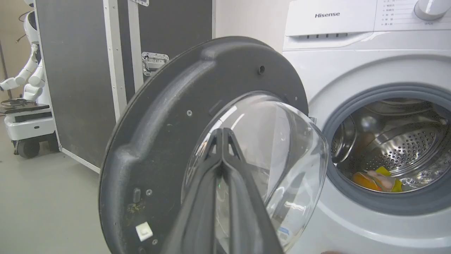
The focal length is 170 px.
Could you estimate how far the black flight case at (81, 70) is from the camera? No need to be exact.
0.78 metres.
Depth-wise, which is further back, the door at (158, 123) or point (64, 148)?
Point (64, 148).
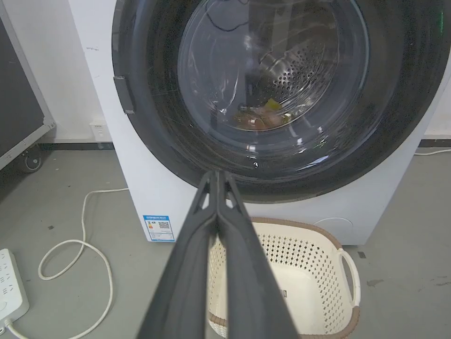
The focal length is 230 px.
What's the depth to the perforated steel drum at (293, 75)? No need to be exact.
0.40 metres.
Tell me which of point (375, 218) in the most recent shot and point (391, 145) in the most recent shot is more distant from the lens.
Point (375, 218) in the most recent shot.
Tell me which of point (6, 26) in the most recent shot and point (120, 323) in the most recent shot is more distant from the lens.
Point (6, 26) in the most recent shot.
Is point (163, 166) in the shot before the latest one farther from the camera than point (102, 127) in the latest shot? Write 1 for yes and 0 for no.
0
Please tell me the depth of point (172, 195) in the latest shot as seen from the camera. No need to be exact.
0.55 metres.
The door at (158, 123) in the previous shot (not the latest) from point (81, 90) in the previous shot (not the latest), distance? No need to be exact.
0.92 metres.
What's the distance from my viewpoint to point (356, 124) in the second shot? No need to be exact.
0.39 metres.
